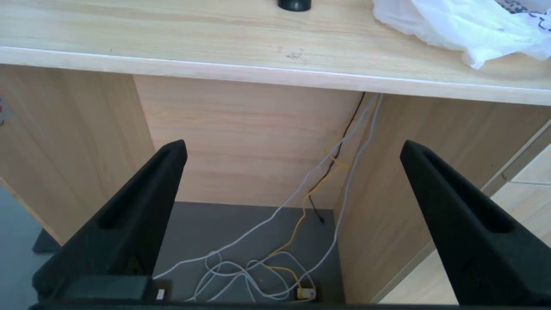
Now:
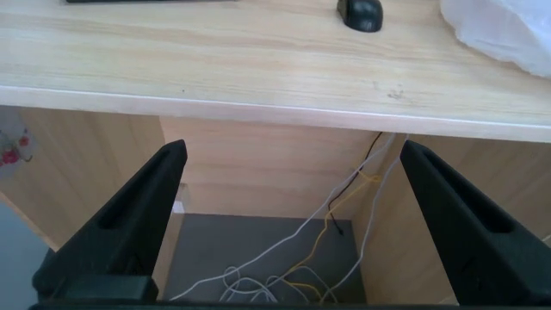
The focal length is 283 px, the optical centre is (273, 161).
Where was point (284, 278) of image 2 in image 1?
[264, 262]
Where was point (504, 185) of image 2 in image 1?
[442, 158]
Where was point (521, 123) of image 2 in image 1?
[395, 77]
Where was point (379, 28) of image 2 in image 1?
[308, 8]
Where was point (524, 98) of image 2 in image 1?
[412, 61]
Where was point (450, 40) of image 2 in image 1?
[370, 18]
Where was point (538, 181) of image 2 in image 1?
[464, 150]
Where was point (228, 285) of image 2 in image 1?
[209, 267]
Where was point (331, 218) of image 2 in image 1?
[312, 207]
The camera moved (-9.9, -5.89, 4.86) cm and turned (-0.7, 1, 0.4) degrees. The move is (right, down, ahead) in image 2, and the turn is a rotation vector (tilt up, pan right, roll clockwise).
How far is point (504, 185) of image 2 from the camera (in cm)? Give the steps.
Match in image 1: (442, 158)
Lens distortion: small
Corrected for the turn = (442, 158) rotated by (0.7, -1, -0.4) degrees = (435, 153)
Shift in x = 435 - 504 = -69 px
Pixels from centre = 435 - 273 = 162 px
Depth = (focal length · move right - pixels from centre · move ahead) / shift = (283 · (-9.9) - 162 · 4.86) / (-69) = (-2801.7 - 787.32) / (-69) = -3589.02 / (-69) = 52.0 cm
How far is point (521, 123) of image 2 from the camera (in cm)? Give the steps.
Match in image 1: (395, 77)
Lens distortion: small
Corrected for the turn = (395, 77) rotated by (0.7, -1, -0.4) degrees = (389, 73)
Shift in x = 389 - 521 = -132 px
Pixels from centre = 389 - 273 = 116 px
Depth = (focal length · move right - pixels from centre · move ahead) / shift = (283 · (-9.9) - 116 · 4.86) / (-132) = (-2801.7 - 563.76) / (-132) = -3365.46 / (-132) = 25.5 cm
